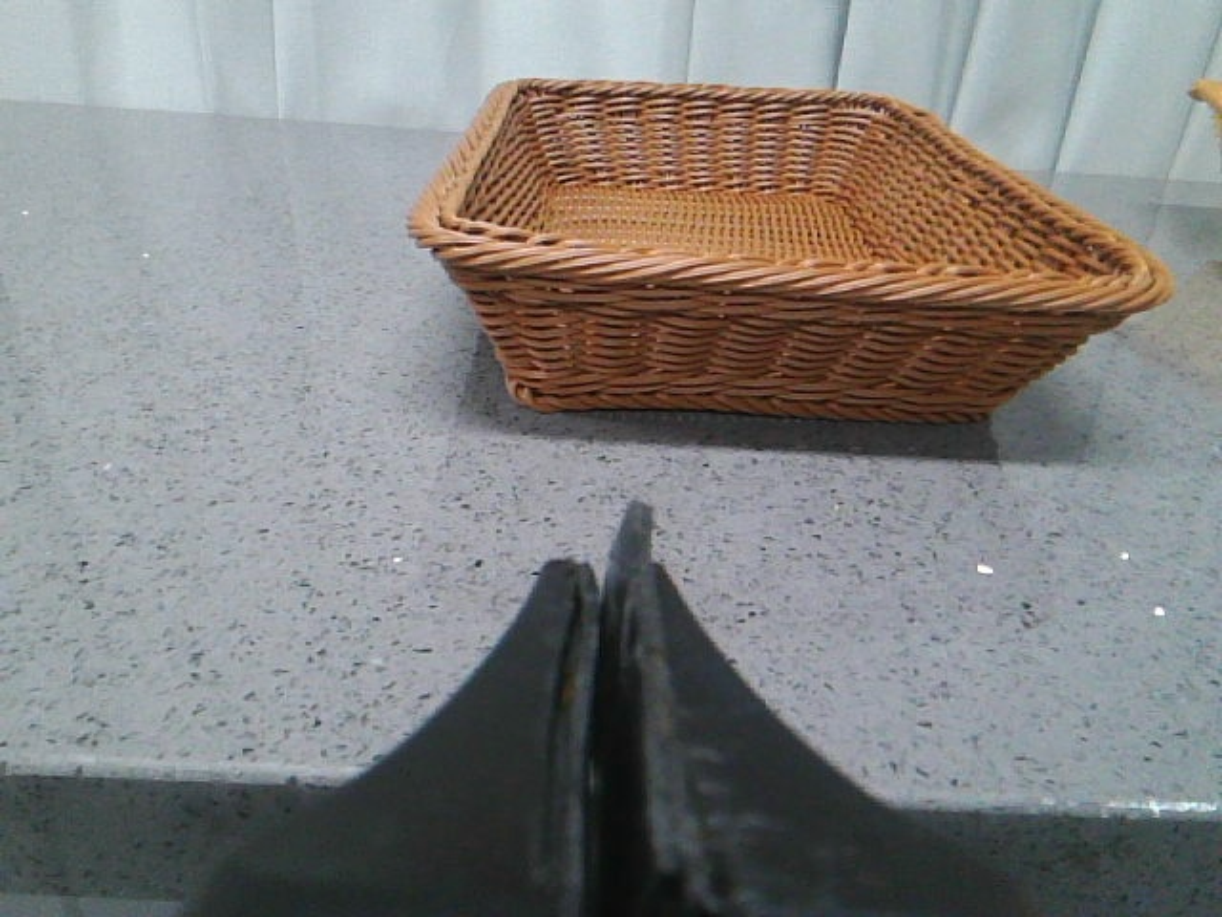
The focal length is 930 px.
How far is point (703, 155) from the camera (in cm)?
56.6
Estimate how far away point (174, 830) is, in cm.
18.6
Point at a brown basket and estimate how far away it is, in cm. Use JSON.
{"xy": [927, 295], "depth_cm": 27.1}
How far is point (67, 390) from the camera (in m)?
0.318
